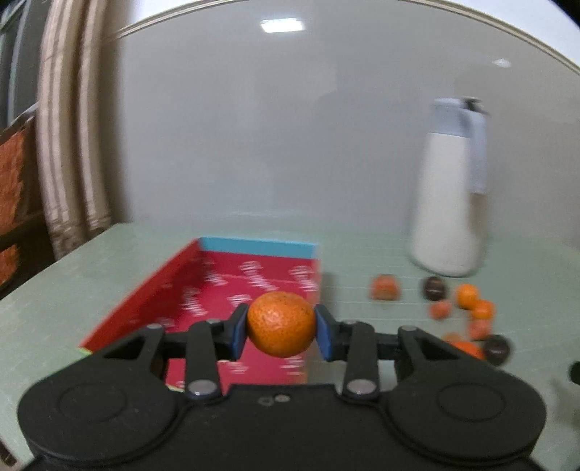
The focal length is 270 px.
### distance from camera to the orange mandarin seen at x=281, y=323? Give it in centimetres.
About 11.7 cm

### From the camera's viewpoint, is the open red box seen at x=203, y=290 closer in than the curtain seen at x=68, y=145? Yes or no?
Yes

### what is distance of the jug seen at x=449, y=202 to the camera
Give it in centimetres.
About 31.5 cm

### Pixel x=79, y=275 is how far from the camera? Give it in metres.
About 0.356 m

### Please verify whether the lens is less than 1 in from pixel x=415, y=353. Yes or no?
No

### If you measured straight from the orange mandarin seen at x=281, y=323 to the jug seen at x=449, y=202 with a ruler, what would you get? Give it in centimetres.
About 31.6 cm

